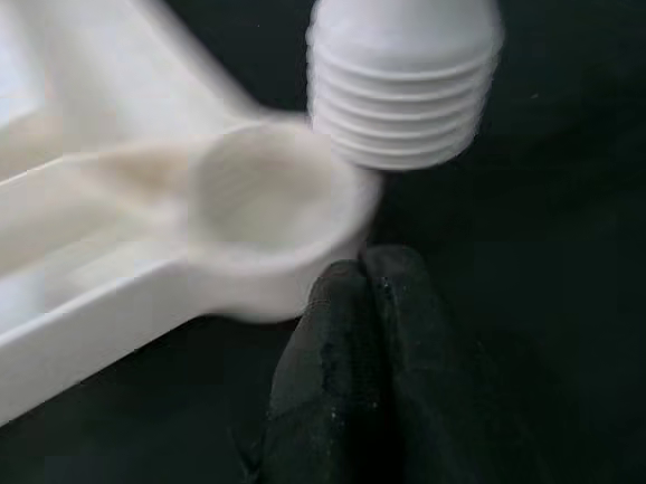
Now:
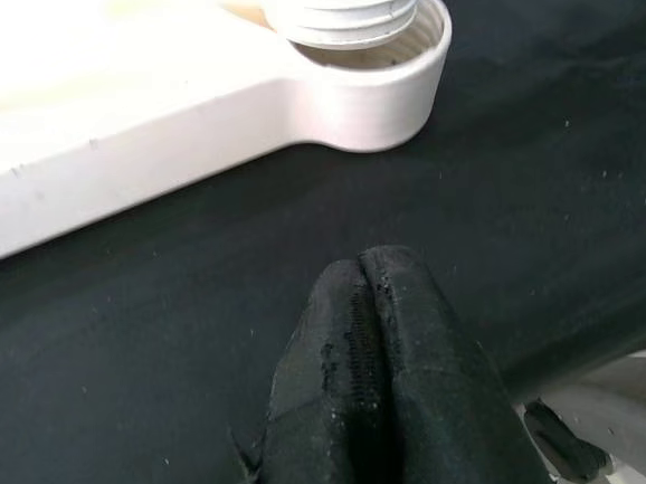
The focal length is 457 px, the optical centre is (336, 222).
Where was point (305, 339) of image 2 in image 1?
on the gripper
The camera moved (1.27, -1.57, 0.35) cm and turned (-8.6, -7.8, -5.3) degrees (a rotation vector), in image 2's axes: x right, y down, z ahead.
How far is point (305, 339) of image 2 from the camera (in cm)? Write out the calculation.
In image 1: it moves with the camera, so can't triangulate
Depth by eye ~ 6.9 cm
